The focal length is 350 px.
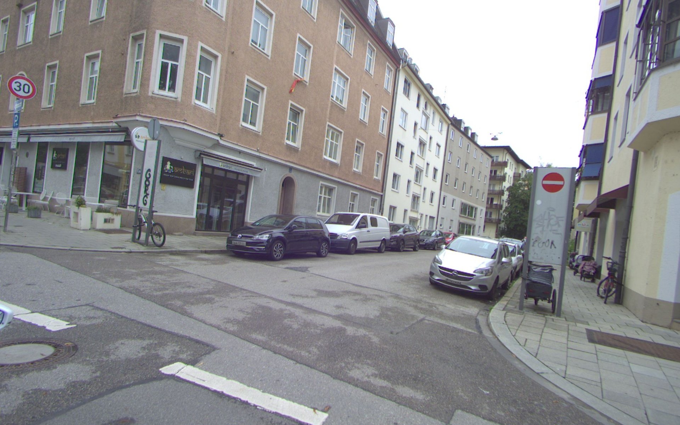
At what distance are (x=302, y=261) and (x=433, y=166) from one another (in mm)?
31582

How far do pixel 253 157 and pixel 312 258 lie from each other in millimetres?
6373

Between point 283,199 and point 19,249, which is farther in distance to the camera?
point 283,199

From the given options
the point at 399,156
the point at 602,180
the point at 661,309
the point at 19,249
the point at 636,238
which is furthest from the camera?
the point at 399,156

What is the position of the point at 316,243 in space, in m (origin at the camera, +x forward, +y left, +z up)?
(12.44, 0.90, -0.74)

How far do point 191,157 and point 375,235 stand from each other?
28.9 feet

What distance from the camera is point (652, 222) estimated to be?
762 cm

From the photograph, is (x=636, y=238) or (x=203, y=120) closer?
(x=636, y=238)

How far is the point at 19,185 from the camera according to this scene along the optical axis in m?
17.5

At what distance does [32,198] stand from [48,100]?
465 cm

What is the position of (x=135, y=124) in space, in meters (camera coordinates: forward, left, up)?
(12.23, 7.20, 3.29)

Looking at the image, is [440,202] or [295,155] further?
[440,202]

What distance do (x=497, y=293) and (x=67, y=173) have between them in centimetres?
1775

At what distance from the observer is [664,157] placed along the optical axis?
736cm

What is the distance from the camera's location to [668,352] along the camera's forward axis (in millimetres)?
5403

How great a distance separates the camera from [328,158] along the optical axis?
2161cm

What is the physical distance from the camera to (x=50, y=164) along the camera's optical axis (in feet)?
53.1

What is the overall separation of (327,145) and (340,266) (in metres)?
12.3

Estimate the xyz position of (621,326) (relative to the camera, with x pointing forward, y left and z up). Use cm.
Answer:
(666, -533, -192)

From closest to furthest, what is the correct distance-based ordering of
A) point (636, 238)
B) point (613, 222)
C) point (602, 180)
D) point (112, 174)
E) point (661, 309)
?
point (661, 309) < point (636, 238) < point (613, 222) < point (112, 174) < point (602, 180)

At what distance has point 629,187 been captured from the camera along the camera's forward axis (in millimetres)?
9657

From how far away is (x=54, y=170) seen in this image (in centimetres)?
1599

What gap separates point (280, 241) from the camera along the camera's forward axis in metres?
10.6
